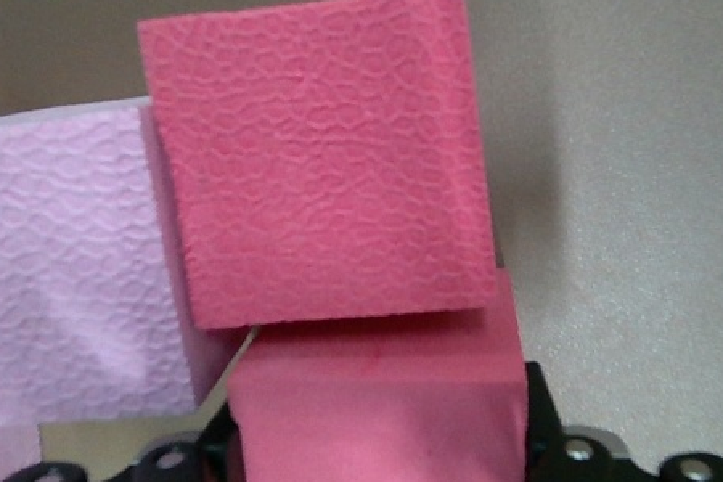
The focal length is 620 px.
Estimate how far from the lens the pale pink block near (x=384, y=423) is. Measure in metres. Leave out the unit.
0.122
